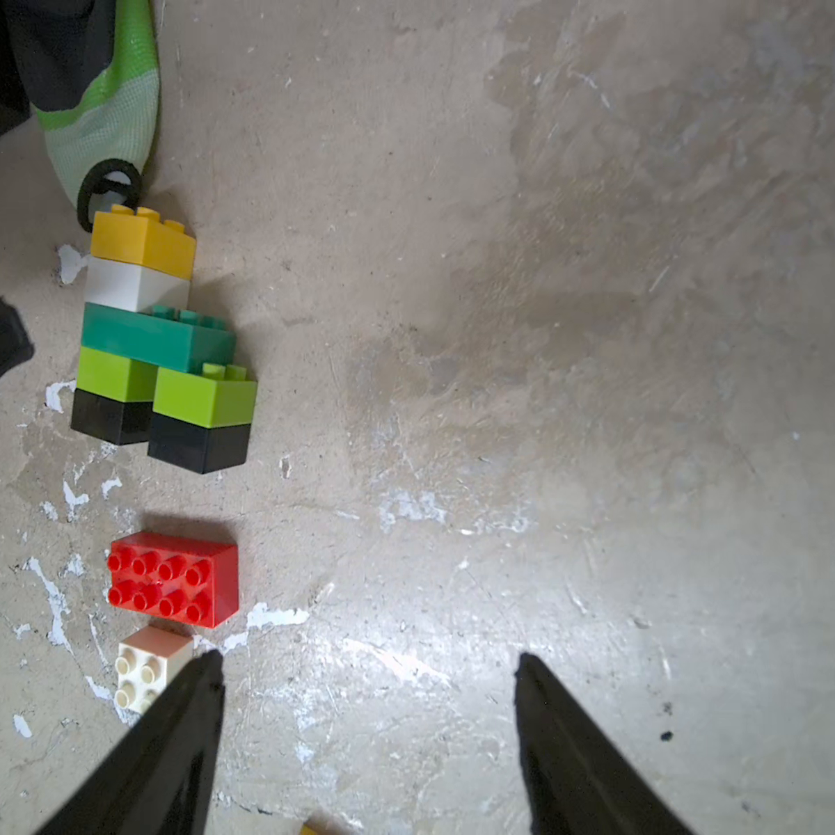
So how far away from us is the yellow brick at 133,239 in this picture?
a) 52 centimeters
b) 33 centimeters
c) 21 centimeters
d) 82 centimeters
-> c)
Determine the length of the lime brick at 211,398.
a) 4 centimeters
b) 3 centimeters
-> a)
Any idea how far the lime brick at 211,398 is from the yellow brick at 133,239?
a) 3 centimeters
b) 5 centimeters
c) 8 centimeters
d) 2 centimeters
-> c)
